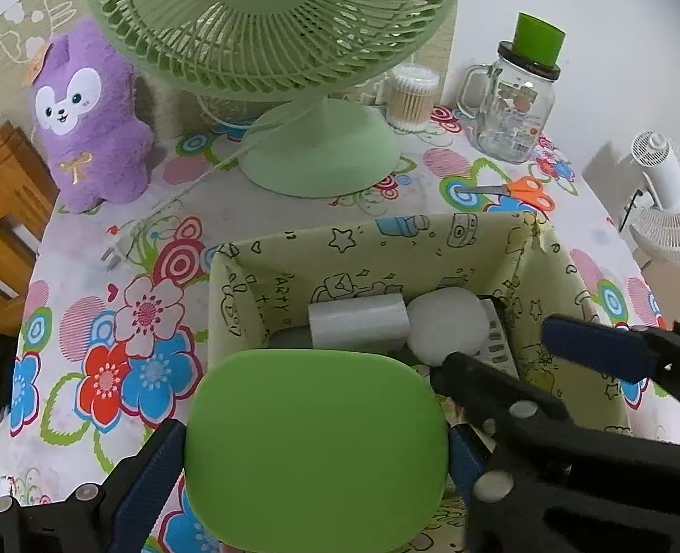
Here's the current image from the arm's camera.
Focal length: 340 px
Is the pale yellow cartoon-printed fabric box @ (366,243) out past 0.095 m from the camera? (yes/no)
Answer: Yes
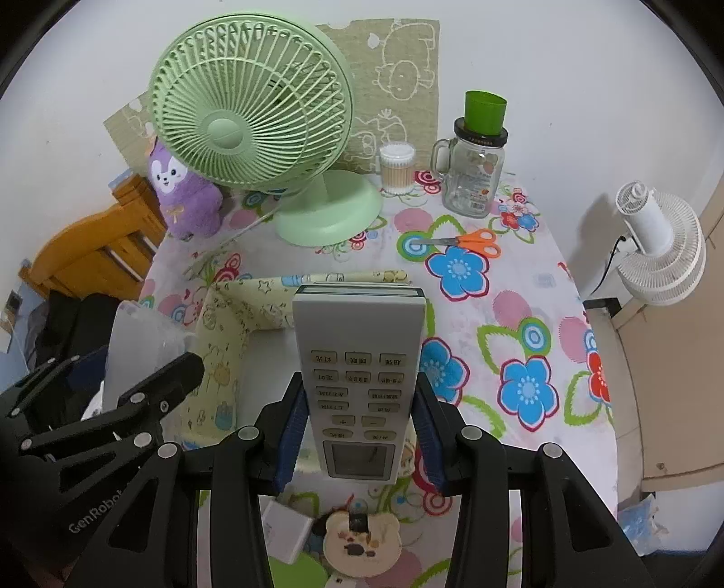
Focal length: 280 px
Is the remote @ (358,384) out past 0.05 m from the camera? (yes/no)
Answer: Yes
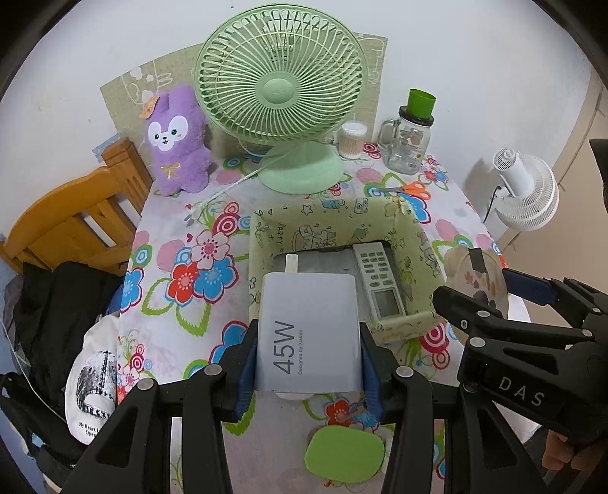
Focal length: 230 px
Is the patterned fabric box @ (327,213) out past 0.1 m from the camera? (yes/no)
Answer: Yes
